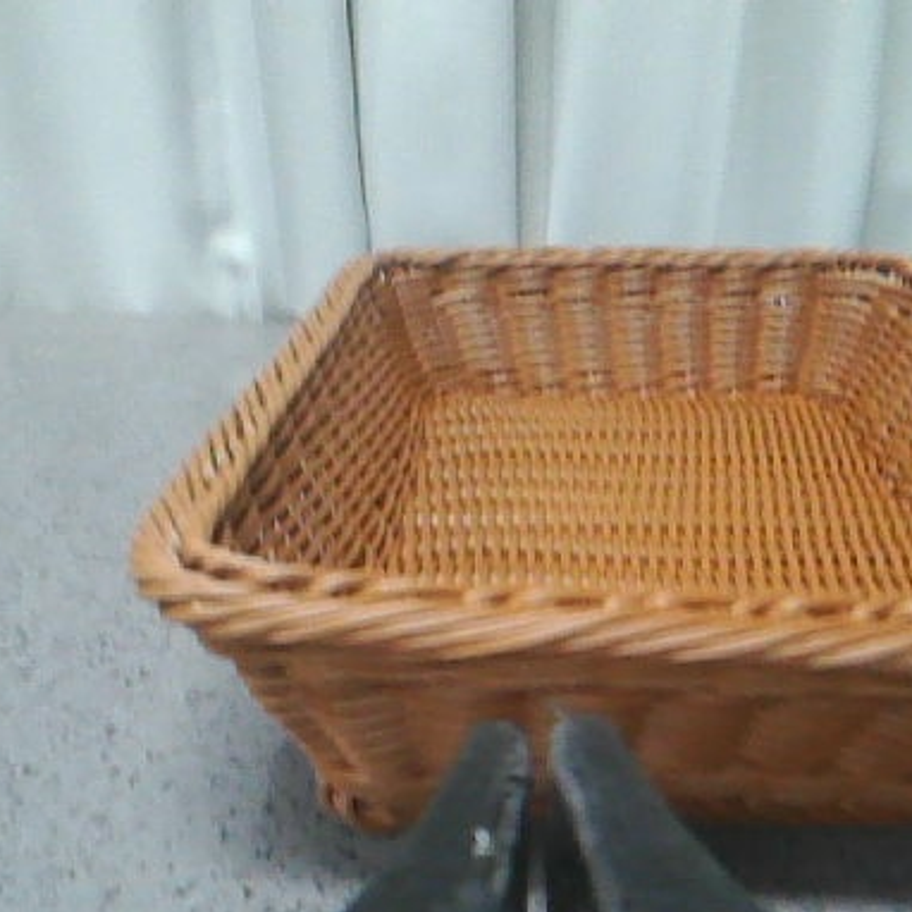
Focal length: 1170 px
required lateral move for the brown basket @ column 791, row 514 = right
forward reach from fingertips to the brown basket = 27 centimeters
